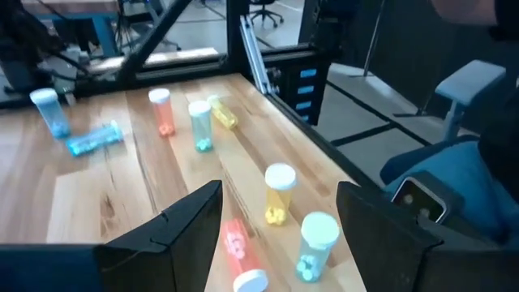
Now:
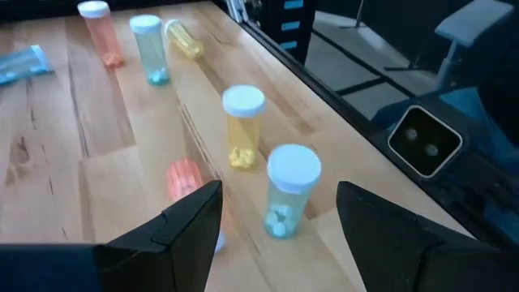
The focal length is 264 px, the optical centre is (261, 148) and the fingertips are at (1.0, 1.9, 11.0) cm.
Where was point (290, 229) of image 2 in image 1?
[316, 275]
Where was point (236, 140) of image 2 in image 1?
[272, 202]
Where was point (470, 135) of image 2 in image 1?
[452, 204]
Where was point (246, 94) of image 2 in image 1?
[282, 172]
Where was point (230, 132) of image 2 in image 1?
[268, 197]
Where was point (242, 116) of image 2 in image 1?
[279, 189]
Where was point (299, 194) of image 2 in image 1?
[324, 250]
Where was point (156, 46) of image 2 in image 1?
[206, 124]
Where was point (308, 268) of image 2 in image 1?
out of view
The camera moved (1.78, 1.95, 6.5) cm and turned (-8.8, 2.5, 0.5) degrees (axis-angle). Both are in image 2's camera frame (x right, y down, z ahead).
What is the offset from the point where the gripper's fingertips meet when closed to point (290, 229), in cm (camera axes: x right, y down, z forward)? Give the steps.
Match in image 1: (316, 275)
Lens distortion: small
With the camera's turn undone = (316, 275) rotated by (8.8, -2.5, -0.5) degrees = (302, 227)
Parallax in x = 302 - 290 = 12 px
Pixels from centre = 302 - 261 = 41 px
Depth = (focal length * move right - pixels from centre * move ahead) / parallax = (264 * 1.78 - 41 * 6.5) / 12 = (469.92 - 266.5) / 12 = 203.42 / 12 = 17.0 cm
Right of the camera = (x - centre x) * depth / focal length = (290 - 261) * 17.0 / 264 = 1.9 cm
Down from the camera = (y - centre y) * depth / focal length = (229 - 148) * 17.0 / 264 = 5.2 cm
From the fingertips = (right, down, depth) - fingertips = (1.9, 5.2, 17.0) - (1.0, 1.9, 11.0) = (0.9, 3.3, 6.0) cm
Between the fingers? no
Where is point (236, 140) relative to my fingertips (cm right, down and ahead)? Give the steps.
Match in image 1: (272, 202)
Lens distortion: small
With the camera's turn undone = (272, 202) rotated by (8.8, -2.5, -0.5) degrees = (261, 161)
Parallax in x = 261 - 236 = 25 px
Pixels from centre = 261 - 261 = 0 px
Depth = (focal length * move right - pixels from centre * move ahead) / parallax = (264 * 1.78 - 0 * 6.5) / 25 = (469.92 - 0) / 25 = 469.92 / 25 = 18.8 cm
Right of the camera = (x - centre x) * depth / focal length = (236 - 261) * 18.8 / 264 = -1.8 cm
Down from the camera = (y - centre y) * depth / focal length = (140 - 148) * 18.8 / 264 = -0.6 cm
From the fingertips = (right, down, depth) - fingertips = (-1.8, -0.6, 18.8) - (1.0, 1.9, 11.0) = (-2.8, -2.5, 7.8) cm
Between the fingers? no
